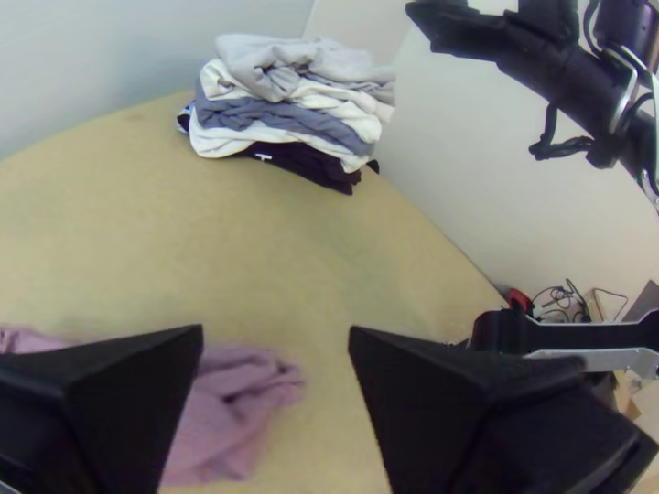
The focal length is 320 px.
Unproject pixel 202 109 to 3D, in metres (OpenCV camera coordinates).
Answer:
(-0.172, -0.197, 0.389)

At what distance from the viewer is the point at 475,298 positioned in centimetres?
52.1

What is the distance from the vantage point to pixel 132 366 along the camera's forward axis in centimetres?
5.6

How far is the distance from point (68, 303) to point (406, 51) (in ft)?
5.974

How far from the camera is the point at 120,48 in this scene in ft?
1.252

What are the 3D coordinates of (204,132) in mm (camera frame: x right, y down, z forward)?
(-179, -172, 418)

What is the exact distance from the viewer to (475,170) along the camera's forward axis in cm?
148.2

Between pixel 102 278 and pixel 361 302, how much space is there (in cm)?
31.4

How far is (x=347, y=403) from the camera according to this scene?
314 millimetres

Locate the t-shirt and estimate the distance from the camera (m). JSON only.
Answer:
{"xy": [222, 424], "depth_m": 0.247}

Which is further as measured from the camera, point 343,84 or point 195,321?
point 343,84

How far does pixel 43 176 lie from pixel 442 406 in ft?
1.622

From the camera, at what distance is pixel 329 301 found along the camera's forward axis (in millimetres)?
385

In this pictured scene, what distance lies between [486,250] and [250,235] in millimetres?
1530

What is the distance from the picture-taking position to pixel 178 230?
13.66 inches

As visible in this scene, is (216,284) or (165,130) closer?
(216,284)

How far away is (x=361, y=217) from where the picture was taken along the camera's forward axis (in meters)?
0.506

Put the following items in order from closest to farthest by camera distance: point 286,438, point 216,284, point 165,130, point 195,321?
1. point 286,438
2. point 195,321
3. point 216,284
4. point 165,130
